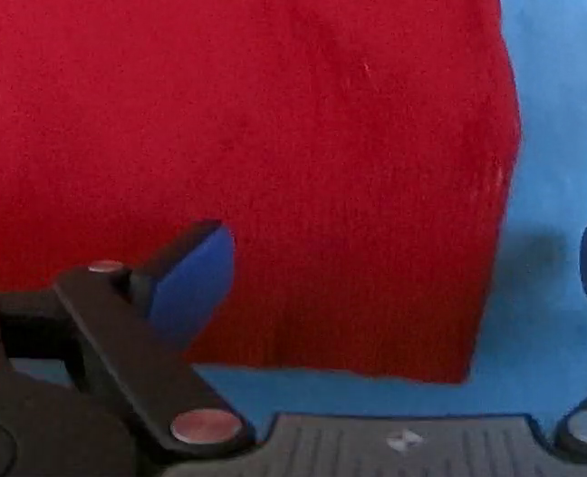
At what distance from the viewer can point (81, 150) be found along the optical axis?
0.235m

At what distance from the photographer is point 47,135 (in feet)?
0.795

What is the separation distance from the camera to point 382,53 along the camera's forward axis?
0.691 feet

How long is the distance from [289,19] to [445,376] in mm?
133

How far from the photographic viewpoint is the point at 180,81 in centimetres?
23.2

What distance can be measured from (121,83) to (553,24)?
0.155 m

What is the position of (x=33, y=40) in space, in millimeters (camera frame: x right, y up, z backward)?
(-112, 78, -263)

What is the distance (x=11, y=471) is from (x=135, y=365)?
0.074ft

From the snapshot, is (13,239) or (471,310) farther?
(13,239)

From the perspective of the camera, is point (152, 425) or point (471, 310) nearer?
point (152, 425)

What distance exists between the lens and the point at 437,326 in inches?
6.99

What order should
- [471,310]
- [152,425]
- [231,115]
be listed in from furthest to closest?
1. [231,115]
2. [471,310]
3. [152,425]

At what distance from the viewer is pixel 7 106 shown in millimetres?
254

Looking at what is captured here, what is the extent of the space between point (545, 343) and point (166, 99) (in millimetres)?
148

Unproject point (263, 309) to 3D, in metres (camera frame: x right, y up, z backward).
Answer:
(-0.009, -0.021, -0.196)

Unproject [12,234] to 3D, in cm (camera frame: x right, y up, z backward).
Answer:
(-10.4, -0.3, -23.4)

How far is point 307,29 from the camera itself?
224 mm

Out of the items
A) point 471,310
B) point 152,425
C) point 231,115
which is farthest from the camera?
point 231,115

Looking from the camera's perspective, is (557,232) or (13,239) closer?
(557,232)

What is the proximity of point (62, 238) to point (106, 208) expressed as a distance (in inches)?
0.79

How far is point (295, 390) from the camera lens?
18.7cm

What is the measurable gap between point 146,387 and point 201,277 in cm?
5.2

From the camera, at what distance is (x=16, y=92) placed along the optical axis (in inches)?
10.06
